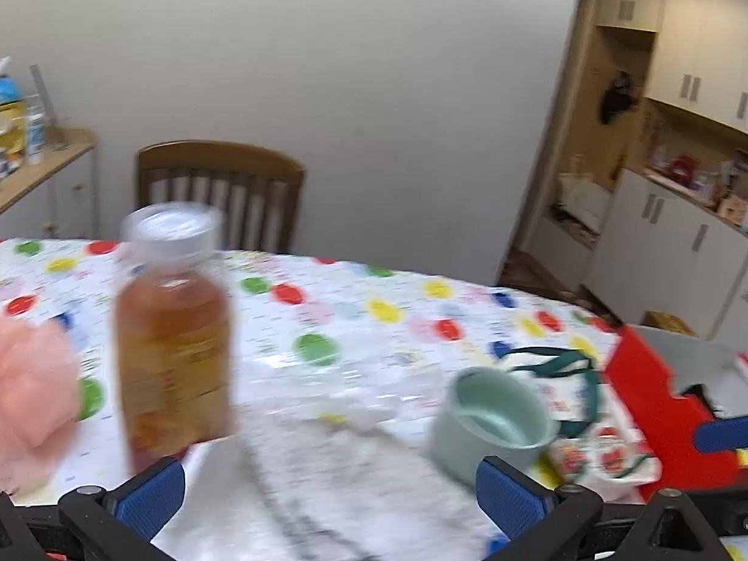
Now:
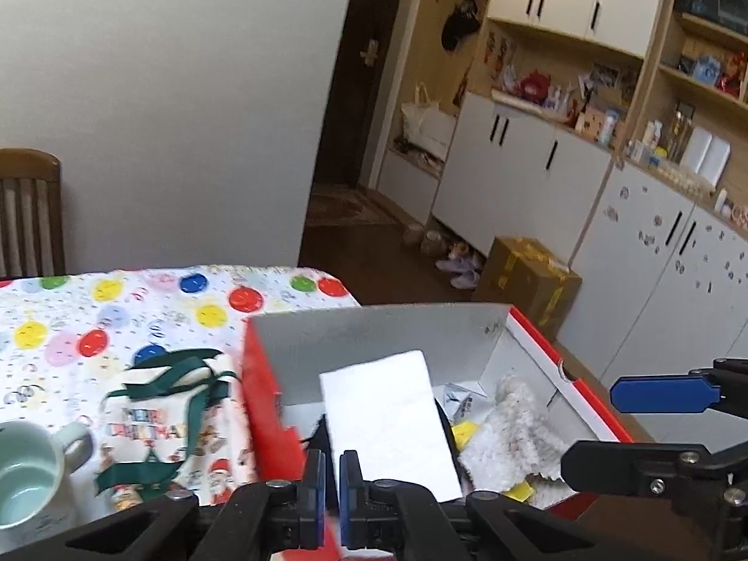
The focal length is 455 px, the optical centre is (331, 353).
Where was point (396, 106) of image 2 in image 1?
[554, 175]
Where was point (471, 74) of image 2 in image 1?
[628, 151]
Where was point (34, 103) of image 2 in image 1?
[277, 108]
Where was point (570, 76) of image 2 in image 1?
[714, 161]
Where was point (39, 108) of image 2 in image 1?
[281, 114]
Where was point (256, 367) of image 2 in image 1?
[640, 360]
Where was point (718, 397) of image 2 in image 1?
moved
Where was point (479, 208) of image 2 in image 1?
[628, 282]
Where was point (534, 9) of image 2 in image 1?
[689, 93]
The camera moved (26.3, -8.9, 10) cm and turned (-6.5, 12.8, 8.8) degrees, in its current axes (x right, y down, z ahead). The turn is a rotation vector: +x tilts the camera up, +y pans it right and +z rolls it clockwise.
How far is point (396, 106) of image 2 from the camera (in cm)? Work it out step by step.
Same point in image 1: (554, 175)
Lens distortion: too large to triangulate
Depth by eye ≈ 268.9 cm
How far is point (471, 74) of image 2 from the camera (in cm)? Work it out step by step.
Same point in image 1: (628, 151)
Lens distortion: too large to triangulate
Depth by eye ≈ 206.6 cm
